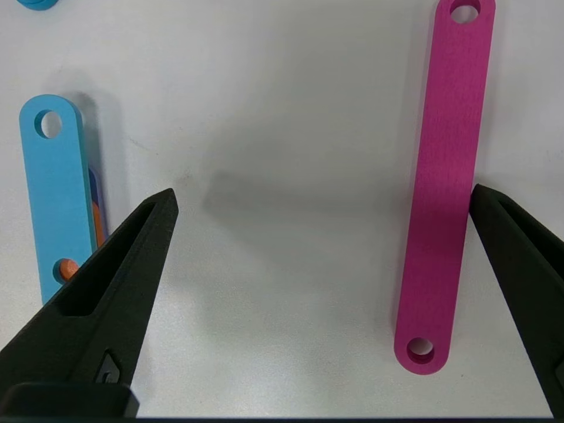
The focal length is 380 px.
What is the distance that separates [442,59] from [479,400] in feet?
0.389

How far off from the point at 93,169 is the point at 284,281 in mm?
81

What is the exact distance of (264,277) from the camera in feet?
0.453

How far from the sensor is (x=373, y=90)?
13.3cm

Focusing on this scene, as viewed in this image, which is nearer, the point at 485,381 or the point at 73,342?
the point at 73,342

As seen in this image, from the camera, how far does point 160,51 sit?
138mm

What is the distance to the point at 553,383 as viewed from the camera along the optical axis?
8.2 cm

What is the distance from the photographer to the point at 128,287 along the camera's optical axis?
9.0 cm

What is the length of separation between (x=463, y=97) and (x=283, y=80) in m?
0.060

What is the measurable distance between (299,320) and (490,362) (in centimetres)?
6.9

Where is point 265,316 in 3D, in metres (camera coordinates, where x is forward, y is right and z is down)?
(0.138, -0.006, 0.038)

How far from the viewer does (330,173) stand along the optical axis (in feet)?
0.442

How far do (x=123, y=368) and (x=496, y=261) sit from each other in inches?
4.02

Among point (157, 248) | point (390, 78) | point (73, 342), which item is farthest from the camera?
point (390, 78)

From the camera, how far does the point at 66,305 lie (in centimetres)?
8.2

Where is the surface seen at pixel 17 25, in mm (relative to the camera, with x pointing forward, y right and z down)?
(142, -96, -68)

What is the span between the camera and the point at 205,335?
141 millimetres

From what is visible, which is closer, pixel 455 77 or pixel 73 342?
pixel 73 342

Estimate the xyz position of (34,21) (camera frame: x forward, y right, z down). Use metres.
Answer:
(0.142, -0.090, -0.069)

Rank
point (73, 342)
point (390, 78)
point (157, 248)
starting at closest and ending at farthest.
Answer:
1. point (73, 342)
2. point (157, 248)
3. point (390, 78)

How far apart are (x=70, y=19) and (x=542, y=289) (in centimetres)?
17.1

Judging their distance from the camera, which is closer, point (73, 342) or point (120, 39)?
point (73, 342)

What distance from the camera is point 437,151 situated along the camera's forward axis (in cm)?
12.0
